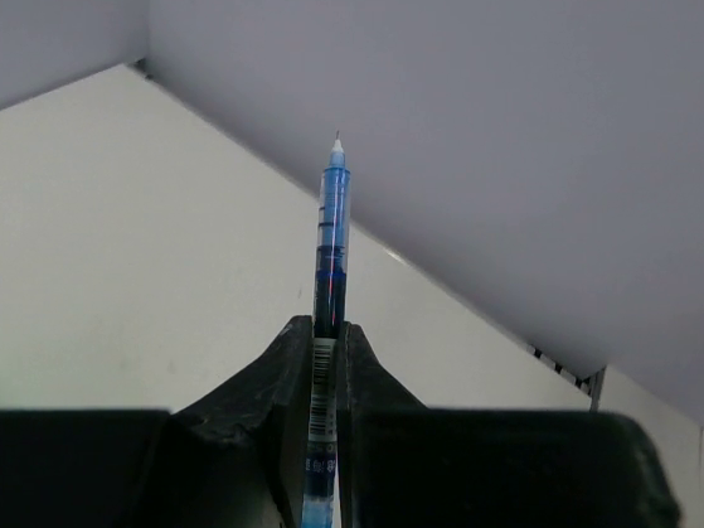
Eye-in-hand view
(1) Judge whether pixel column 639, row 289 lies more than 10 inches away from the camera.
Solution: yes
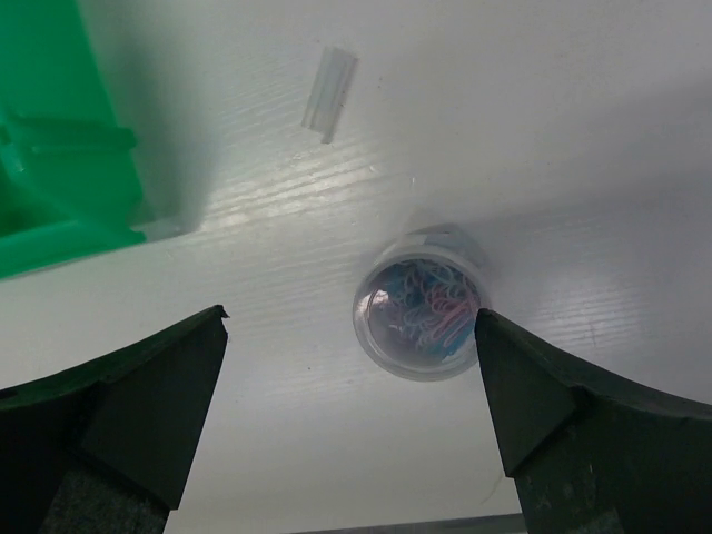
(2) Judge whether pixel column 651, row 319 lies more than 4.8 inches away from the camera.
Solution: yes
